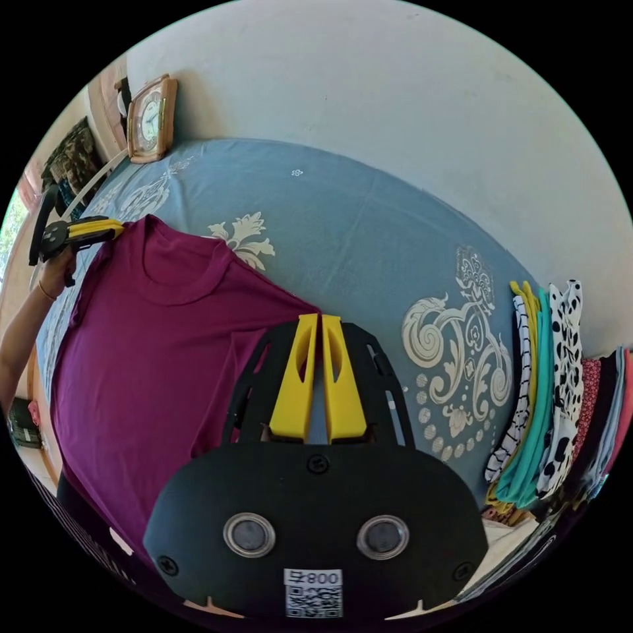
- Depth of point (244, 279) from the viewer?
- Approximately 9 in.
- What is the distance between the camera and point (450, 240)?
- Estimated at 11 in.
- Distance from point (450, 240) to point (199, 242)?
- Around 17 in.
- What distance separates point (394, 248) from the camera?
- Somewhere near 10 in.
